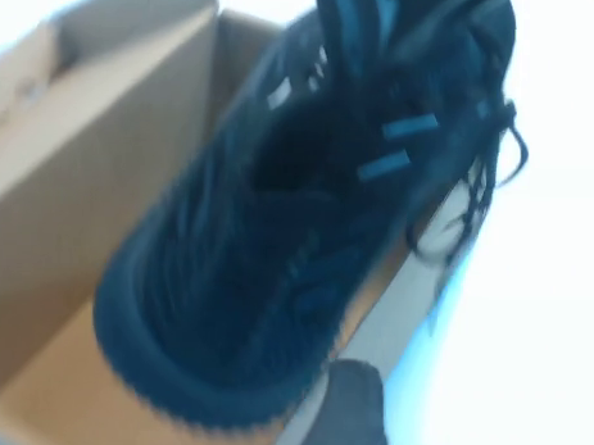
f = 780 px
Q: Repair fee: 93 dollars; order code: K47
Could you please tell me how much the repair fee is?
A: 93 dollars
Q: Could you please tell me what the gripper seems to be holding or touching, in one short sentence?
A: It seems to be holding a dark blue item that looks like a shoe with laces.
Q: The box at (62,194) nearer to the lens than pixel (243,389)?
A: nope
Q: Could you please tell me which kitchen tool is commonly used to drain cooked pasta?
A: A colander
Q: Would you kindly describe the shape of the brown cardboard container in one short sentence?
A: It is a boxy, open container with straight sides.
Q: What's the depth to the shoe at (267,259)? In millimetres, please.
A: About 254 millimetres.
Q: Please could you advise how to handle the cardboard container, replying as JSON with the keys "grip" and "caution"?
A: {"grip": "hold it gently by its sides", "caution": "avoid squeezing hard, as cardboard can crease"}
